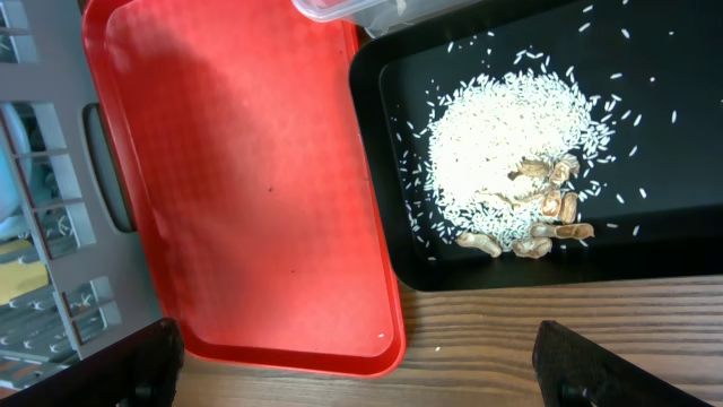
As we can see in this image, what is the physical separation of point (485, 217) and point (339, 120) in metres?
0.143

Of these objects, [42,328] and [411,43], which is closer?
[411,43]

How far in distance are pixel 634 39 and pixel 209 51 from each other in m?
0.335

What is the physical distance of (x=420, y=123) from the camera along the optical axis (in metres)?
0.287

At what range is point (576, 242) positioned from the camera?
0.264 meters

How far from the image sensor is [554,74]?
0.806ft

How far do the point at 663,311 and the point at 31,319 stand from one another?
0.649 metres

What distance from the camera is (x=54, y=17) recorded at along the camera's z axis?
14.66 inches

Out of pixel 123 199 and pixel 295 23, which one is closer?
pixel 295 23

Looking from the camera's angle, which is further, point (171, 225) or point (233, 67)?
point (171, 225)

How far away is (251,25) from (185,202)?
198 millimetres

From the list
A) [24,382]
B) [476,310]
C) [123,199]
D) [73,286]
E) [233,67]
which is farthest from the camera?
[24,382]

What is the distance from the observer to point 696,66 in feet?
0.718

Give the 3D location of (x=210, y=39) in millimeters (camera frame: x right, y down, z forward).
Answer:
(-137, -152, 338)

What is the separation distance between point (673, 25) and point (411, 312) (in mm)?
272

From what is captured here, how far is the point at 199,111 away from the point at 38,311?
0.330 m

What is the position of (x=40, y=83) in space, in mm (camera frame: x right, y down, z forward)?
(-314, -118, 359)

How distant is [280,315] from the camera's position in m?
0.387

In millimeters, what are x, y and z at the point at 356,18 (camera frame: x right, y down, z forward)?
(-1, -135, 268)

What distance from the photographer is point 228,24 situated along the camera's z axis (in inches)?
12.90

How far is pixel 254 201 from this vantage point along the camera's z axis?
1.192 feet

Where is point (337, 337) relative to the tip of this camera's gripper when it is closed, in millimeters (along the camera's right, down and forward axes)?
(-21, 100, 271)

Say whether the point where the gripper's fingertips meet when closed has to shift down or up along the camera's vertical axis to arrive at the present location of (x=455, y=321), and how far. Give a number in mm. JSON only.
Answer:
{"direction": "down", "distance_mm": 68}

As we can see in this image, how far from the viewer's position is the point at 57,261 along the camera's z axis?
36.1 centimetres

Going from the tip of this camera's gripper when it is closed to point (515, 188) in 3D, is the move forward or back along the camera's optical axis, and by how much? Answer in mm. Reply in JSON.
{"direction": "forward", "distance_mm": 173}

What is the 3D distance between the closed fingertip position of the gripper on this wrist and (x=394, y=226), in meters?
0.201

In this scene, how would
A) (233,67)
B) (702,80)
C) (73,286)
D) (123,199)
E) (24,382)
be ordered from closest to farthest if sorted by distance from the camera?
(702,80) → (233,67) → (73,286) → (123,199) → (24,382)
